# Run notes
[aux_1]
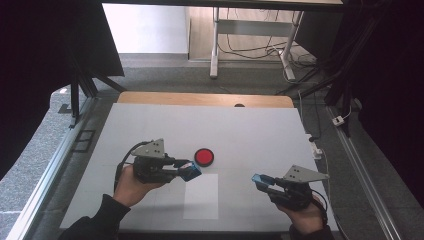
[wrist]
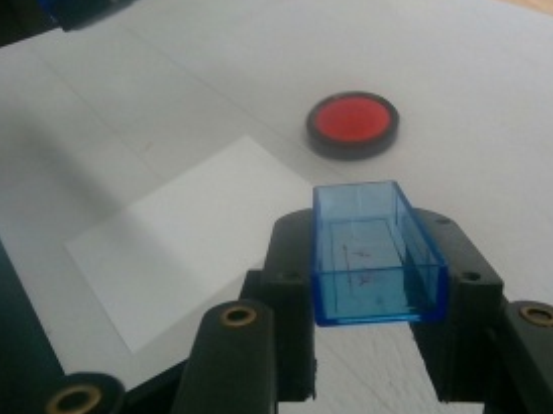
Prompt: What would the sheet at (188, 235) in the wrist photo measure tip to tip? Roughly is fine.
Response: around 147 mm

